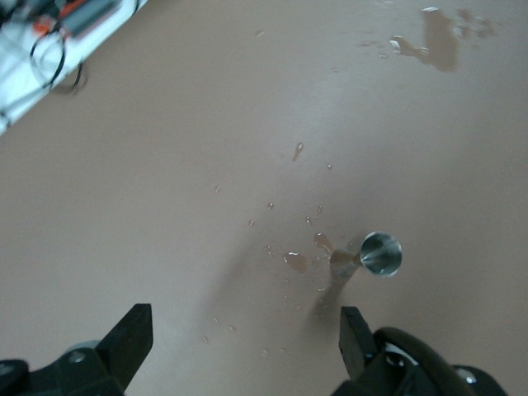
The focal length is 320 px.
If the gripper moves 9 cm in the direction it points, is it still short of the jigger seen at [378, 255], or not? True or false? True
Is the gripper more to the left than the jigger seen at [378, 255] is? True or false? True
